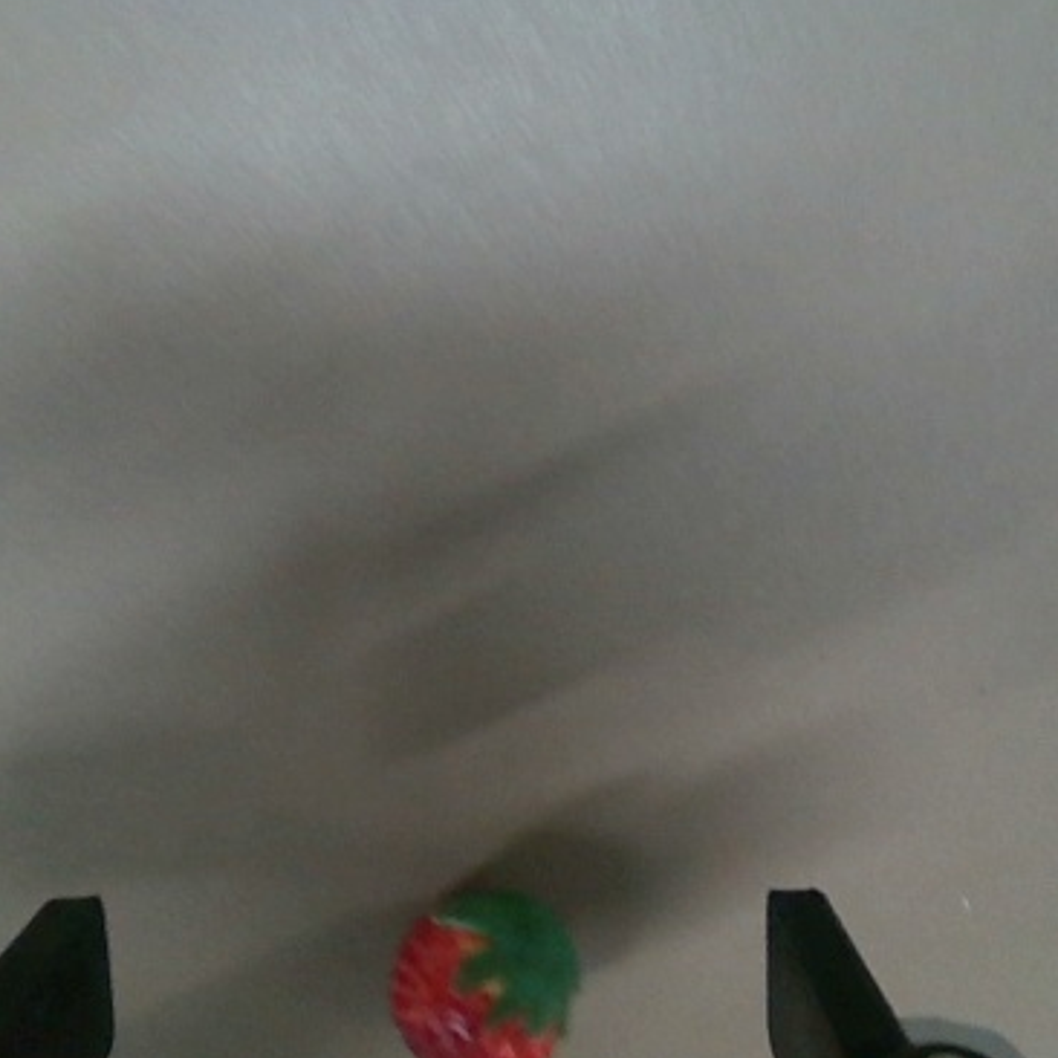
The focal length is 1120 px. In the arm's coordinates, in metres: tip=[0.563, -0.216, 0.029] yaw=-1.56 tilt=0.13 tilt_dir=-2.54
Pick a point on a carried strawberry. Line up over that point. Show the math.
Carried strawberry: at (489, 972)
Going straight down, the gripper lands at: (435, 793)
Offset right in the image ≈ 0.008 m
Offset up in the image ≈ -0.025 m
Image right, in the arm's axes = (cos(yaw), sin(yaw)) = (cos(-1.56), sin(-1.56)) = (0.011, -1.000)
Image up, in the arm's axes = (-sin(yaw), cos(yaw)) = (1.000, 0.011)
Move = offset right × image right + offset up × image up = 0.008 × (0.011, -1.000) + (-0.025) × (1.000, 0.011) = (-0.025, -0.008) m
New position = tip + move = (0.563, -0.216) + (-0.025, -0.008) = (0.538, -0.224) m
Length of the move = √((-0.025)² + (-0.008)²) = 0.026 m
Already lined up (within 0.02 m)? 0.026 ≥ 0.02, so no
